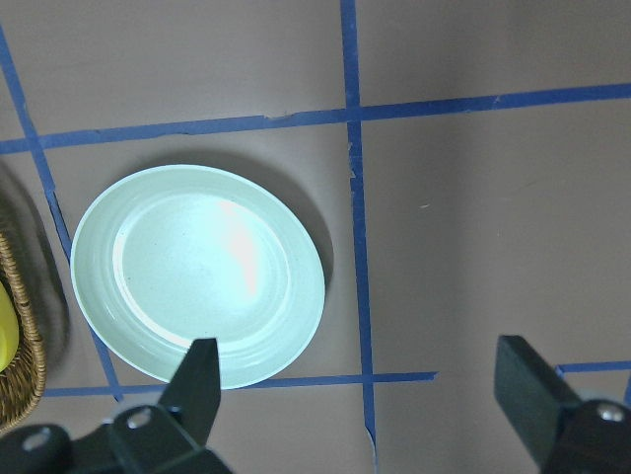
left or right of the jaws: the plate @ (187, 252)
Left.

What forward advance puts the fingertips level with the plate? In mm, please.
205 millimeters.

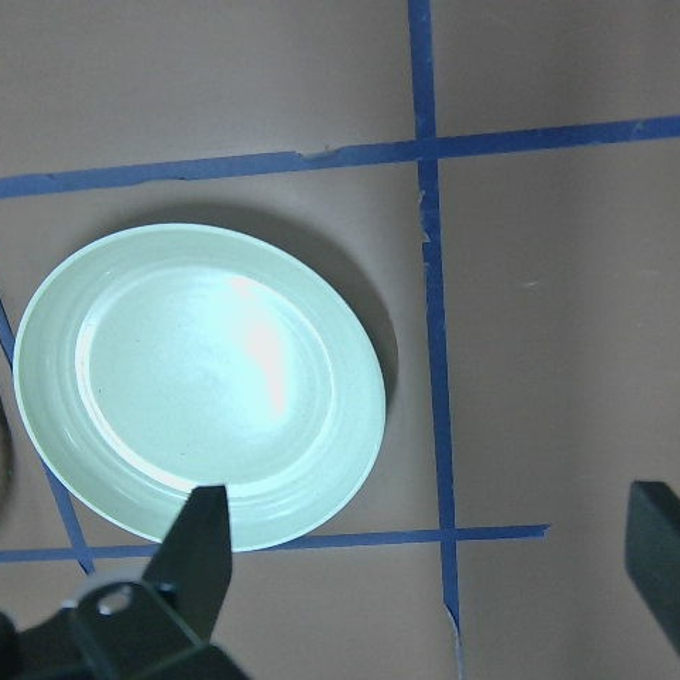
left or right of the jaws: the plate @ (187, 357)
Left.

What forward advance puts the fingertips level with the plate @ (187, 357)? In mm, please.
200 millimeters.

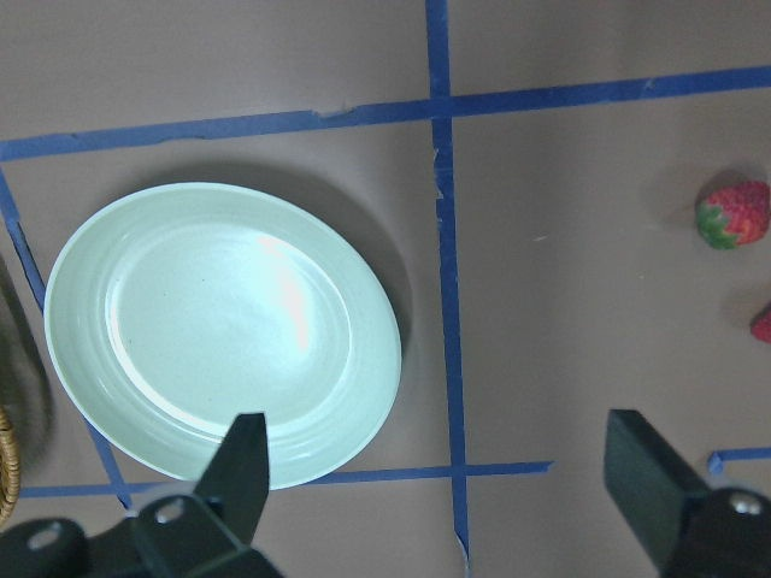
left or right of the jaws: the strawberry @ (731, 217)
Right.

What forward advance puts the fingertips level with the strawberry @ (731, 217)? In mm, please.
129 millimeters.

